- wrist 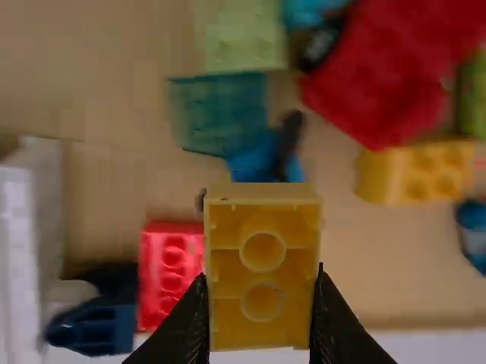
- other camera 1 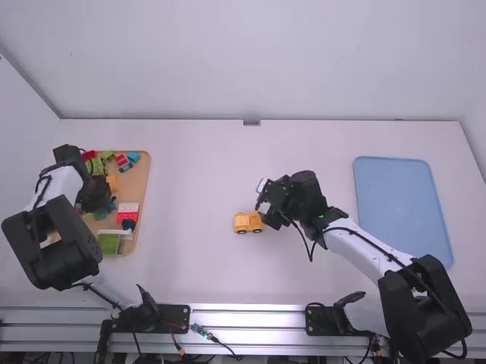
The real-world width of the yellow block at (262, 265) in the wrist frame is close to 3.2 cm.
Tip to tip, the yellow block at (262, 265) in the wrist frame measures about 4.8 cm.
